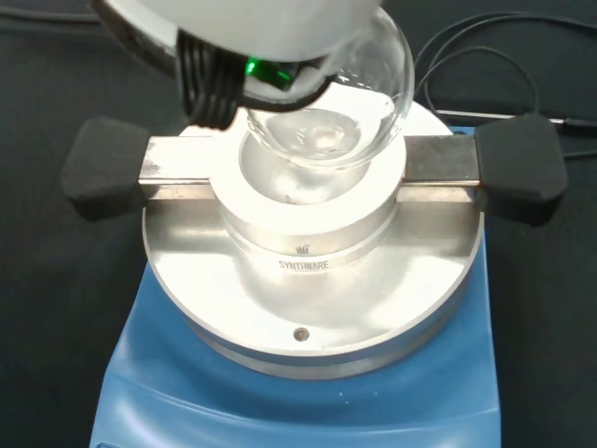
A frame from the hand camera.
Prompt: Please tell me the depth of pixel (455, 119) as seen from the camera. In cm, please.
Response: 38.0 cm

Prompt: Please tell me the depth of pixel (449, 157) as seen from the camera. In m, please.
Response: 0.220 m

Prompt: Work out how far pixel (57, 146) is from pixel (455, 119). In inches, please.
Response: 10.5 in

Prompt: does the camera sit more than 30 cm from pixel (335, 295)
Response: No

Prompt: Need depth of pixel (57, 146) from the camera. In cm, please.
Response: 38.7 cm

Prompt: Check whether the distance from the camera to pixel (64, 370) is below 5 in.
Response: No

